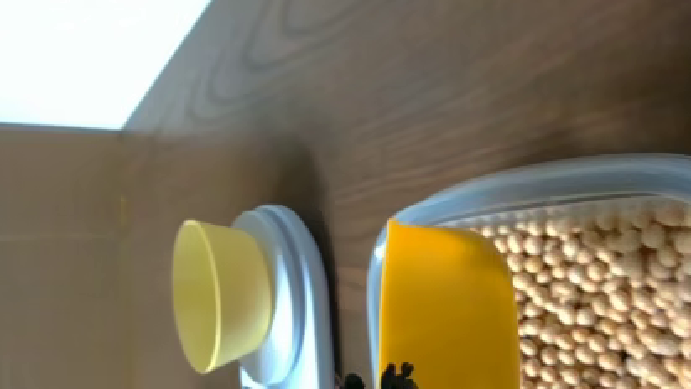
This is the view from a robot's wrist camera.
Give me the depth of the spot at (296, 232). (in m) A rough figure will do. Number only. 0.41
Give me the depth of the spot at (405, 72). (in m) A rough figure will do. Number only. 0.33
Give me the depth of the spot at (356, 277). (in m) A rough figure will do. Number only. 0.38
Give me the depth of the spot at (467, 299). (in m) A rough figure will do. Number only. 0.12
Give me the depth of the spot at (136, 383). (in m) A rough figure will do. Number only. 1.05
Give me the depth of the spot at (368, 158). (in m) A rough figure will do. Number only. 0.37
